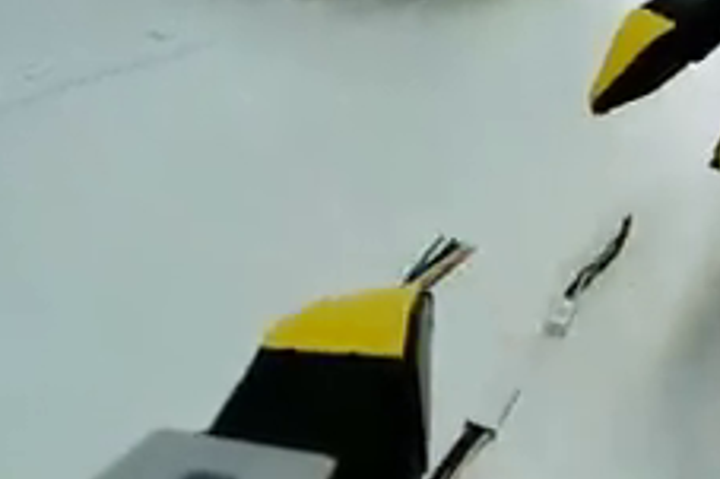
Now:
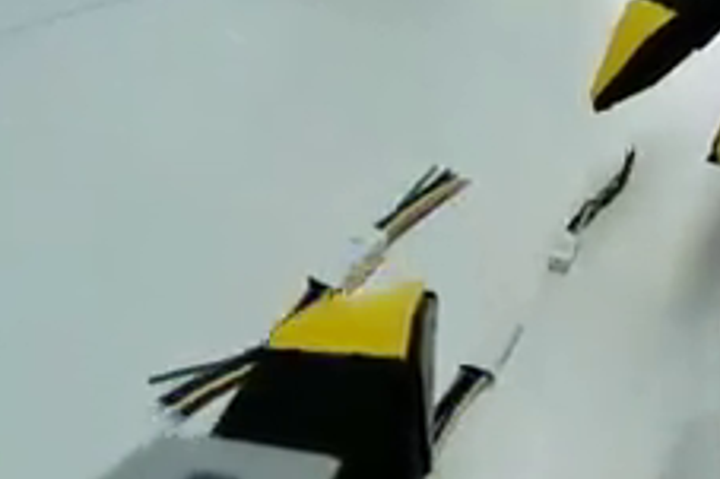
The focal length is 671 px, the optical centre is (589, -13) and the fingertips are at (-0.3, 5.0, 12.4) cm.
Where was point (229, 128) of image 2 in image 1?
[248, 196]
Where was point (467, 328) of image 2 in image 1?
[470, 388]
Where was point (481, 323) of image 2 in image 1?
[483, 382]
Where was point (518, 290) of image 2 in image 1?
[518, 352]
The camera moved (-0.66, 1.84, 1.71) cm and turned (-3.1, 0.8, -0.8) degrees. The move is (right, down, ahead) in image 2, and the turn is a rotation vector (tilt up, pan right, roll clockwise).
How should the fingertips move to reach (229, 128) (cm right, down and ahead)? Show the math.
In image 1: (248, 196)
Lens distortion: too large to triangulate
Depth ≈ 26.5 cm
Right of the camera ≈ -16.1 cm
Down from the camera ≈ 6.3 cm
Offset = (right, down, depth) - fingertips = (-16.1, 6.3, 26.5) - (-0.3, 5.0, 12.4) = (-15.8, 1.3, 14.1) cm
Between the fingers? no
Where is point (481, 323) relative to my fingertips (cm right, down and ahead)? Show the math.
In image 1: (483, 382)
Lens distortion: too large to triangulate
Depth ≈ 18.8 cm
Right of the camera ≈ -3.3 cm
Down from the camera ≈ 10.4 cm
Offset = (right, down, depth) - fingertips = (-3.3, 10.4, 18.8) - (-0.3, 5.0, 12.4) = (-3.0, 5.4, 6.4) cm
Between the fingers? no
